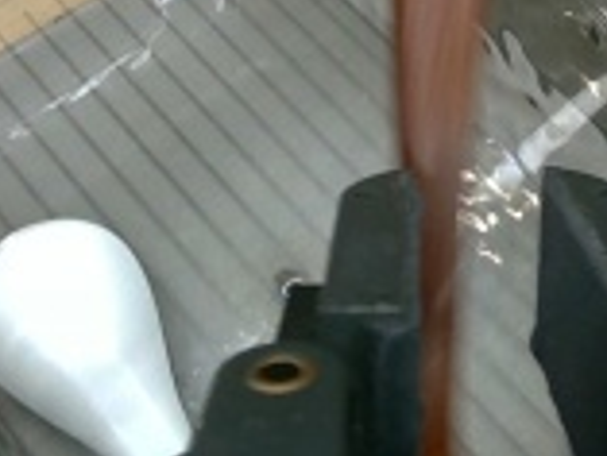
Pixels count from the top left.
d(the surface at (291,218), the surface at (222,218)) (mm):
19
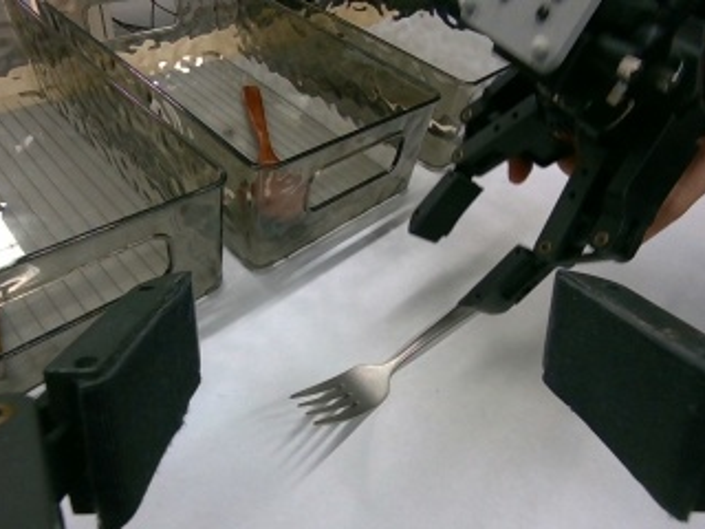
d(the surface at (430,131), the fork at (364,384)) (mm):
214
